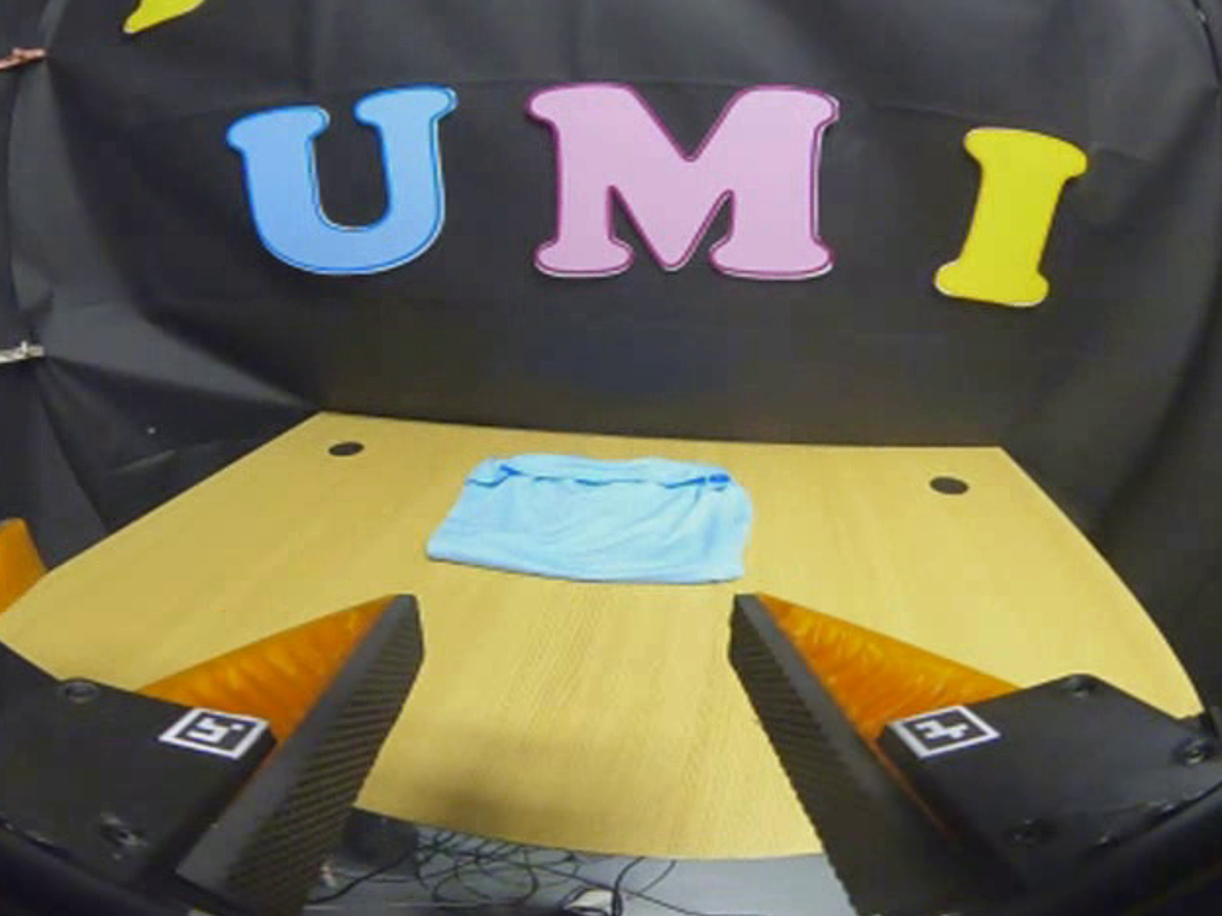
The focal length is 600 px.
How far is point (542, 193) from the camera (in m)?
0.695
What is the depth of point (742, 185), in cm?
65.3
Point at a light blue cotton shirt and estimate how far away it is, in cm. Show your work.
Position in the image: (583, 518)
Edge pixels: (448, 515), (750, 522)
Span in the image = √((750 − 448)² + (522 − 515)²) = 302 px
True span ≈ 36.6 cm
Depth = focal length × true span / span in the image = 600 × 36.6 / 302 = 72.7 cm
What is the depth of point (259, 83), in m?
0.635
